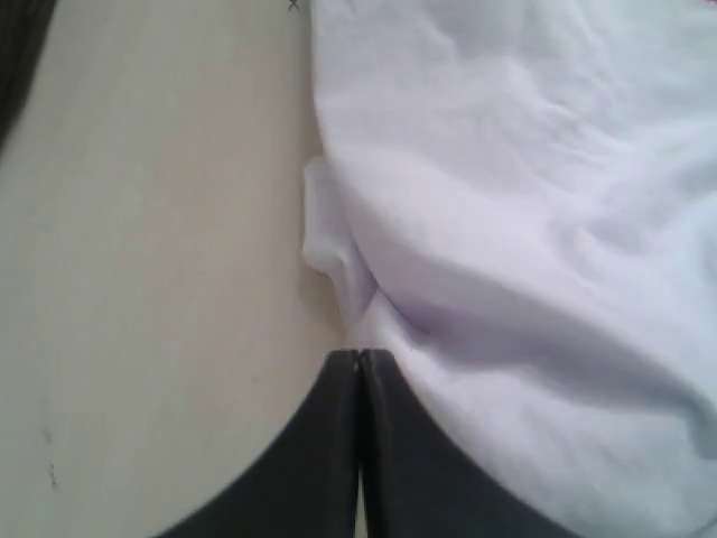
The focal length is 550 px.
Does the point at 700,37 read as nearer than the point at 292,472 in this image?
No

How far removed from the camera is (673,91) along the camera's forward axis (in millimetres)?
263

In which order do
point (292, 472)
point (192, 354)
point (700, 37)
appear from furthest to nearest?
point (192, 354) > point (700, 37) > point (292, 472)

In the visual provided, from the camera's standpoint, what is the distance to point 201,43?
31.5 cm

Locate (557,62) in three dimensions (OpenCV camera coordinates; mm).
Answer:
(94, -85, 261)

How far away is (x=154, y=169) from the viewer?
325 millimetres

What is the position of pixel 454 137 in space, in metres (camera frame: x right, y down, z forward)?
(0.048, -0.053, 0.272)

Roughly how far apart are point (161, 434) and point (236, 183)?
156 mm

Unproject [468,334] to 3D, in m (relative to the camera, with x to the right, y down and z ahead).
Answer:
(0.053, 0.043, 0.262)

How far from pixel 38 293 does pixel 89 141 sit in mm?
100

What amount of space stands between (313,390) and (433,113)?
204mm

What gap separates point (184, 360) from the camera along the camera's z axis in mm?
326

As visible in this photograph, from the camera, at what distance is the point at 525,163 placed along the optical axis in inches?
10.59

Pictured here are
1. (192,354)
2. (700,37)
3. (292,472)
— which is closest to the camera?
(292,472)

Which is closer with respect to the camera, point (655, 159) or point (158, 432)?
point (655, 159)

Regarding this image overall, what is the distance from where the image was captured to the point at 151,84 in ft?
1.06

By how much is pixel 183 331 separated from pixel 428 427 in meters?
0.27

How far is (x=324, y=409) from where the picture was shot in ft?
0.29

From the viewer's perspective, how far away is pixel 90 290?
338mm

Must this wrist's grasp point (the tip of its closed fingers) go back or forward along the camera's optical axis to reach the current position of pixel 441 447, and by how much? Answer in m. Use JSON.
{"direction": "back", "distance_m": 0.041}

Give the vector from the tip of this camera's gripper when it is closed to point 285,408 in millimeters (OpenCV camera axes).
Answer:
(-42, 61, 194)

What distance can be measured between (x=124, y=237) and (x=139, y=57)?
4.14 inches

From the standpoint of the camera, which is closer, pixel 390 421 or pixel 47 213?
pixel 390 421

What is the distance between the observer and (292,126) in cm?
30.6

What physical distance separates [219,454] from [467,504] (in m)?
0.29

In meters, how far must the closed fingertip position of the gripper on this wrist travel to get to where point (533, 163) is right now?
0.19

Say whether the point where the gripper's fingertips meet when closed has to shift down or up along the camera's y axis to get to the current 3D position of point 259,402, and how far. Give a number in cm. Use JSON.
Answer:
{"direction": "down", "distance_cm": 5.9}
